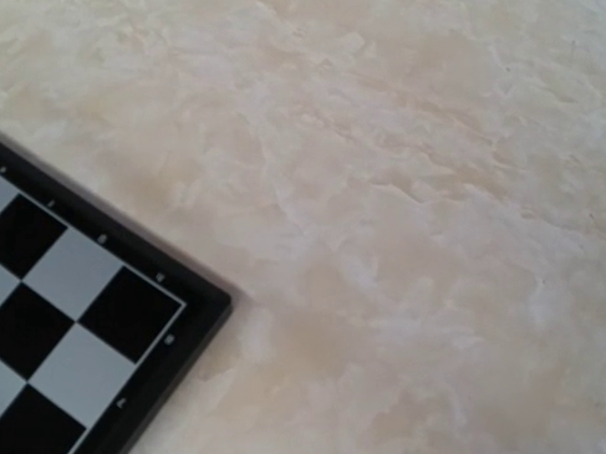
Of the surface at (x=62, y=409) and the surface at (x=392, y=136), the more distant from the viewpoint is the surface at (x=392, y=136).
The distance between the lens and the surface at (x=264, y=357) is 10.6 in.
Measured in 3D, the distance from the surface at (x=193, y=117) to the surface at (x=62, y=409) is 6.4 in.
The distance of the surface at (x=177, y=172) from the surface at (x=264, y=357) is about 4.1 in.
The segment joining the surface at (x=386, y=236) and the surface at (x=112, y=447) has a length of 6.2 in.
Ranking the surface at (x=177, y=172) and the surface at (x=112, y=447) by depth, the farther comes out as the surface at (x=177, y=172).
